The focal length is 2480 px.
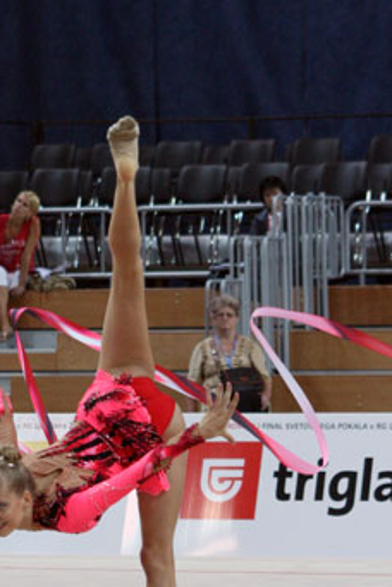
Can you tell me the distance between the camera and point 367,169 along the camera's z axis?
19880 millimetres

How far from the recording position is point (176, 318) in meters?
17.2

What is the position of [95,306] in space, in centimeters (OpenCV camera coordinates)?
(-70, 9, 1733)

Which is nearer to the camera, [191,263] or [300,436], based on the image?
[300,436]

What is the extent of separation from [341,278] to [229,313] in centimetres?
367

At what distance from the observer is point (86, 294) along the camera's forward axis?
17436 millimetres

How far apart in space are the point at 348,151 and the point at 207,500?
10.9m

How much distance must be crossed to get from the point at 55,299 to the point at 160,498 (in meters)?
10.5

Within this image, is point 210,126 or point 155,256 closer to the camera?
point 155,256

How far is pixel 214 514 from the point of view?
41.3 ft

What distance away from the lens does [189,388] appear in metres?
10.9

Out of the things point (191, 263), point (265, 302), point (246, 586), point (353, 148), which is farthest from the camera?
point (353, 148)

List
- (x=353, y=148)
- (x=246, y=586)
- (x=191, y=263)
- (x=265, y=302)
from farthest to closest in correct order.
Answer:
(x=353, y=148)
(x=191, y=263)
(x=265, y=302)
(x=246, y=586)

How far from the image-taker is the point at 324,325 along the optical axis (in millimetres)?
10171

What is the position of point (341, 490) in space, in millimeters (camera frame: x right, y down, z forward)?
(724, 981, 12330)

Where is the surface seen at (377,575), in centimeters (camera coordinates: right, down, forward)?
(84, 131, 1145)

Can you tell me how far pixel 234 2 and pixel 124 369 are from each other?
1654cm

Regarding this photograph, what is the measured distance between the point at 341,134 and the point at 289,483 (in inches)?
438

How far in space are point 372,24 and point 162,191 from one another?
3980 mm

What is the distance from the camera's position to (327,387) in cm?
1552

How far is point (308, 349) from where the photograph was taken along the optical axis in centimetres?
1591

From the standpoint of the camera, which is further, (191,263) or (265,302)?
(191,263)

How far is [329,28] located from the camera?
2328 cm
